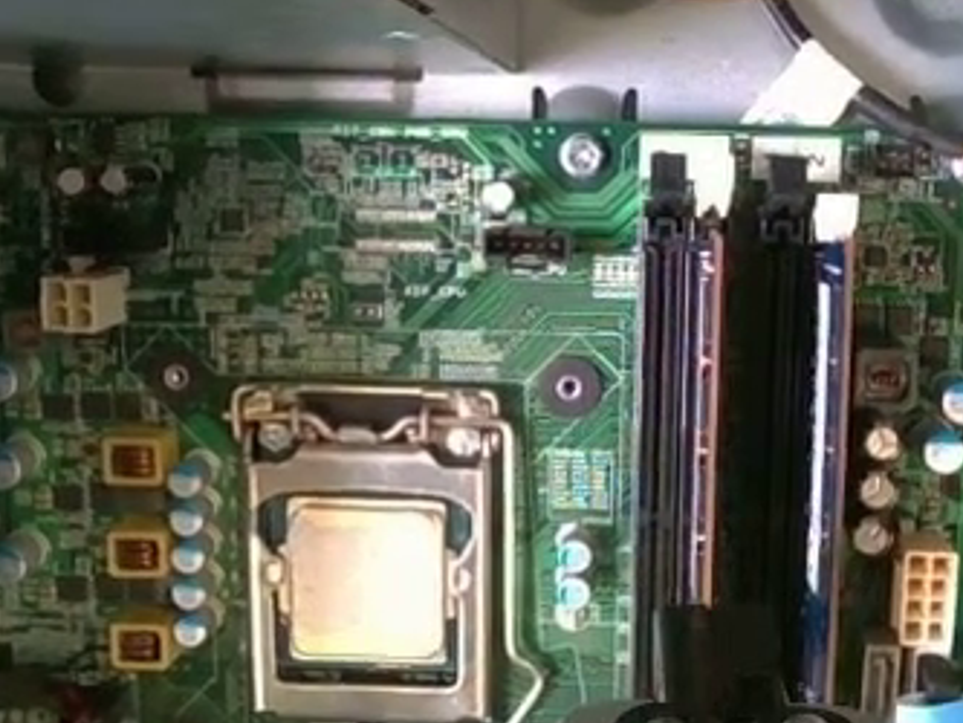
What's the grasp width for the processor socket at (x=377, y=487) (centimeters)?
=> 4.6 centimeters.
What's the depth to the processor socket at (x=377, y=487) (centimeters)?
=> 21.4 centimeters.
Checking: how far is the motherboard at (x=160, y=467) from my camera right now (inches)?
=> 8.3 inches.
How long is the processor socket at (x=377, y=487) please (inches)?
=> 2.6 inches.
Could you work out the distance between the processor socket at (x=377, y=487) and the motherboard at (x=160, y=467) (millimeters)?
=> 40 millimeters.
